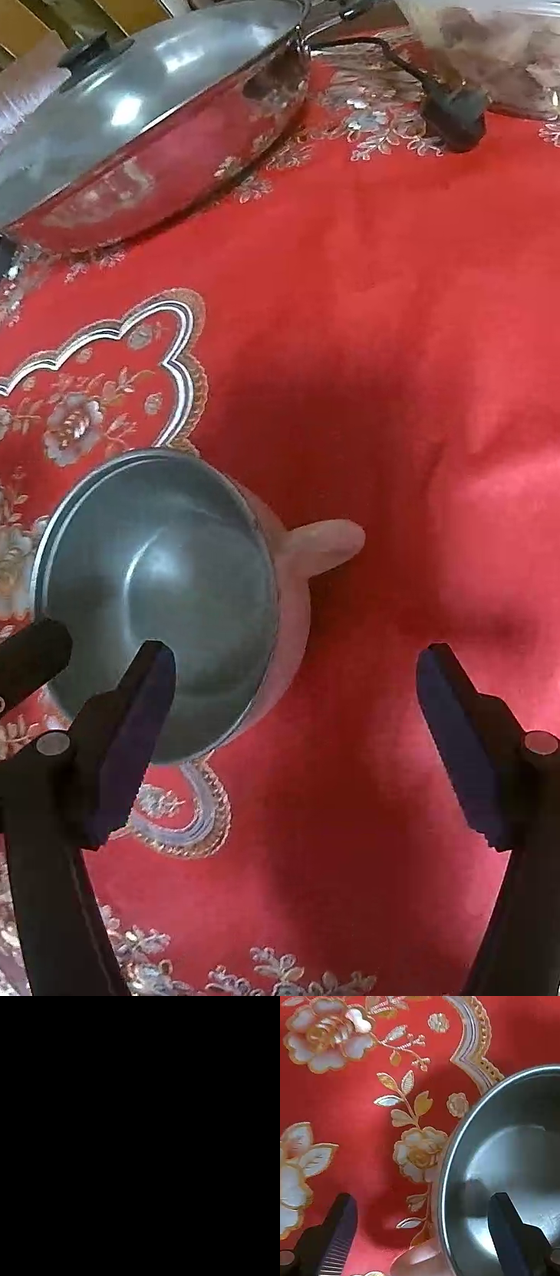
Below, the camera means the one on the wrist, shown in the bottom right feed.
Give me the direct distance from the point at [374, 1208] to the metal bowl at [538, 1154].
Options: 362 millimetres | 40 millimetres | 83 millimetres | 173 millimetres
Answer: 83 millimetres
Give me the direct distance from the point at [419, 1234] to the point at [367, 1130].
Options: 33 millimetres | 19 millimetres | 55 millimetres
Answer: 55 millimetres
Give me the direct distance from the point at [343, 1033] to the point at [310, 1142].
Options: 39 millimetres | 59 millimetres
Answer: 59 millimetres
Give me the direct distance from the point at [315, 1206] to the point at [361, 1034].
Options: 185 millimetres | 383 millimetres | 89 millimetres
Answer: 89 millimetres
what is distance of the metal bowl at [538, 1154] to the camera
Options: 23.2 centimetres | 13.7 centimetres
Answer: 13.7 centimetres
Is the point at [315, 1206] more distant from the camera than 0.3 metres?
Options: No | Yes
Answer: No
